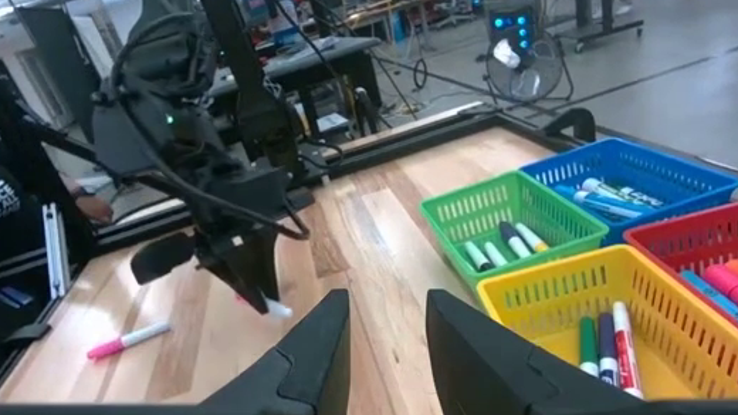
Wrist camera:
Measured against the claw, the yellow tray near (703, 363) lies right.
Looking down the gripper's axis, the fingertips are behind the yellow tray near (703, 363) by 12 cm.
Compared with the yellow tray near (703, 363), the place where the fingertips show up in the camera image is higher.
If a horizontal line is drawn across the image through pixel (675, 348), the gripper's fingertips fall above it.
